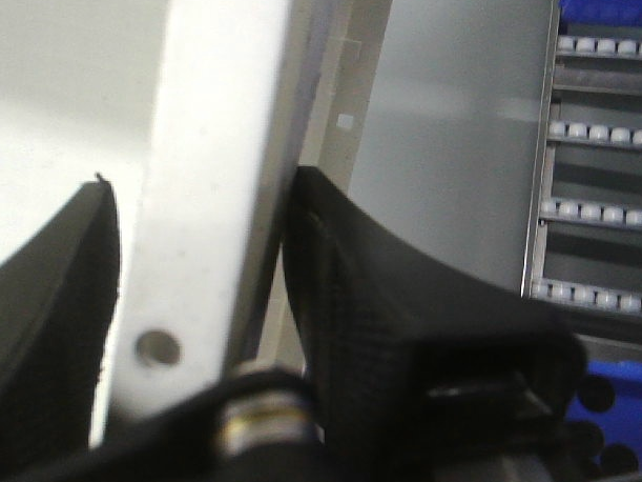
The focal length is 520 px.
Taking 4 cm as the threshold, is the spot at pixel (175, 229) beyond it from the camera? yes
